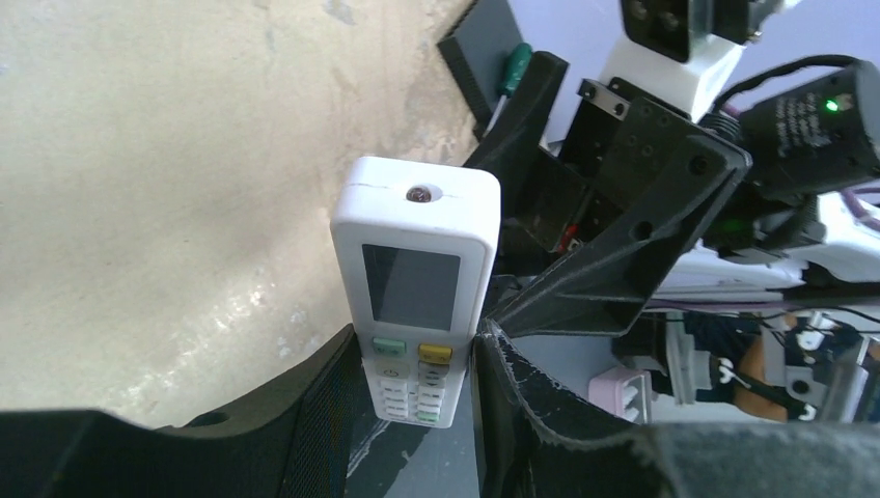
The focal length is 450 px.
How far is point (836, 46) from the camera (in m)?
0.518
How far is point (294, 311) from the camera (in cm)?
31.3
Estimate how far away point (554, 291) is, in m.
0.198
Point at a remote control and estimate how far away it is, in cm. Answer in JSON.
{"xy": [416, 217], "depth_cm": 8.8}
